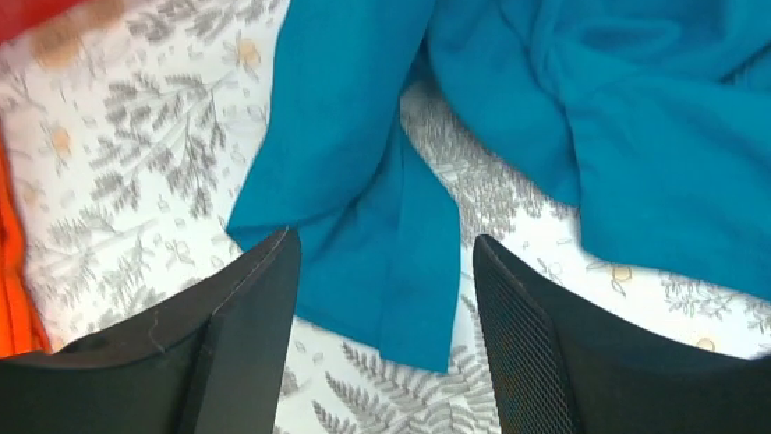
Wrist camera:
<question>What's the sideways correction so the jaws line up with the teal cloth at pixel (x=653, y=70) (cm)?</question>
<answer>12.3 cm to the right</answer>
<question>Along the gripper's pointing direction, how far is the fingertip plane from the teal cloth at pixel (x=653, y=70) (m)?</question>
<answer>0.116 m</answer>
